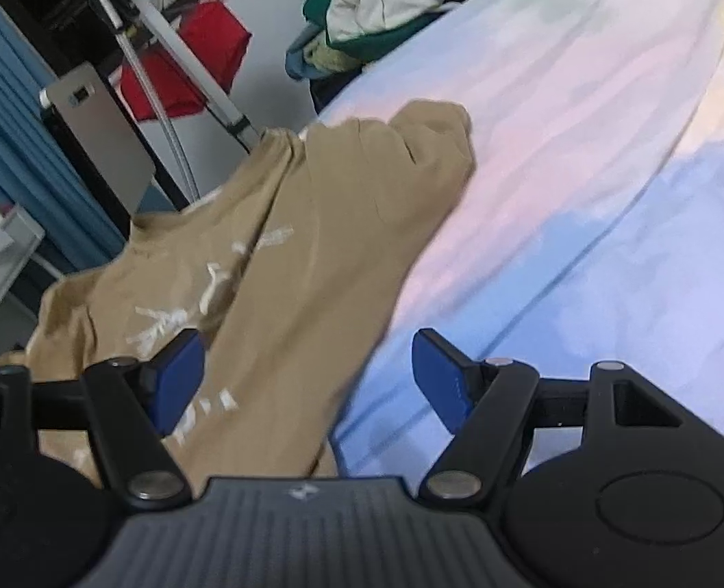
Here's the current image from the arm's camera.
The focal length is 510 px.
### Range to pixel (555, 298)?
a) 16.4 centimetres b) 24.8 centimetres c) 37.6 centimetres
b

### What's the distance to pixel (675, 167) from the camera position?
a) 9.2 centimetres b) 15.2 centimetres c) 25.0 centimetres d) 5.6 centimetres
c

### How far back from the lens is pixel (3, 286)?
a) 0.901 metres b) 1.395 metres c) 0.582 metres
b

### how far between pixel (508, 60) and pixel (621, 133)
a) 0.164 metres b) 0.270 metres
a

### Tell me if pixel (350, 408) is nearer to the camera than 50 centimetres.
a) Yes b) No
a

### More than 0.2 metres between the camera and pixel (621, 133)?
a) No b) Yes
b

